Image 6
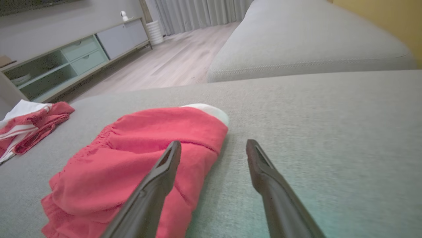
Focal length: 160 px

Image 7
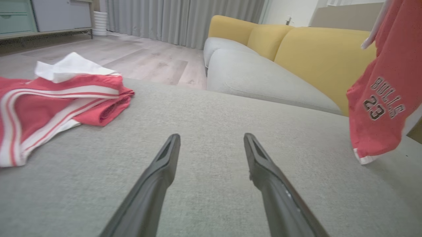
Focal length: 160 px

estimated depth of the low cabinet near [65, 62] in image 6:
1.63 meters
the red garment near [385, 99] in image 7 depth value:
0.21 meters
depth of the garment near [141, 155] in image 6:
0.13 meters
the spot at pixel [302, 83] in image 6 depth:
0.26 meters
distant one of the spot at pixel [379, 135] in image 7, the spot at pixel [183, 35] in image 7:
The spot at pixel [183, 35] in image 7
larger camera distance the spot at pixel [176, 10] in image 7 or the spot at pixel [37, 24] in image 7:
The spot at pixel [176, 10] in image 7
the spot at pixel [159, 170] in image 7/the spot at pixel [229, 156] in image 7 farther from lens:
The spot at pixel [229, 156] in image 7
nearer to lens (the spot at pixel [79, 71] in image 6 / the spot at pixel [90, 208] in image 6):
The spot at pixel [90, 208] in image 6
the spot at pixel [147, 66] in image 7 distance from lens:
1.71 meters
